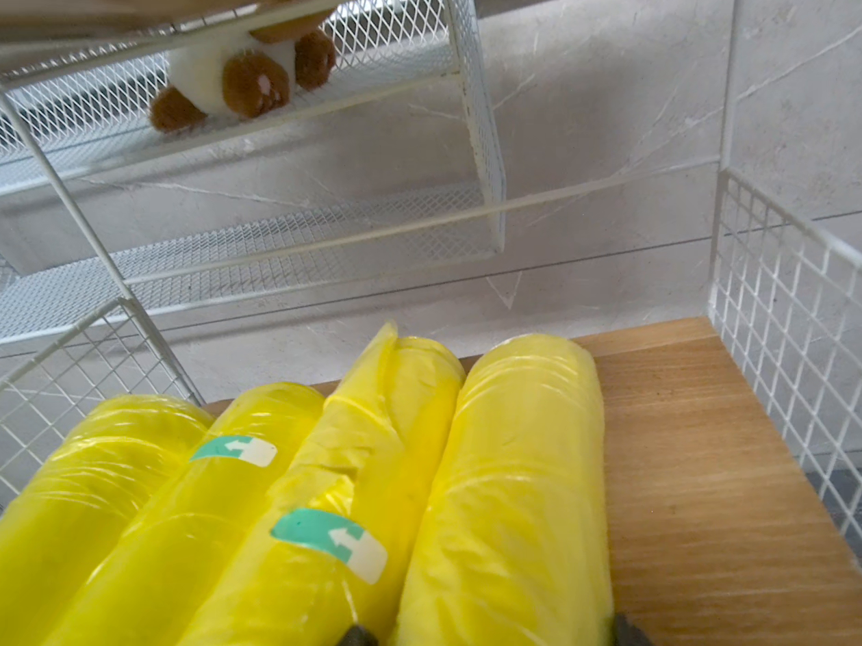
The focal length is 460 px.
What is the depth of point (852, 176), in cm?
32.5
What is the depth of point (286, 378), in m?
0.447
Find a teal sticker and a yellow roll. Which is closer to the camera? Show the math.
Teal sticker: pixel (324, 531), depth ≈ 11.1 cm
Yellow roll: pixel (68, 528), depth ≈ 14.5 cm
Comparison: 11.1 < 14.5
Closer: teal sticker
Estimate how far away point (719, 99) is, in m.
0.304
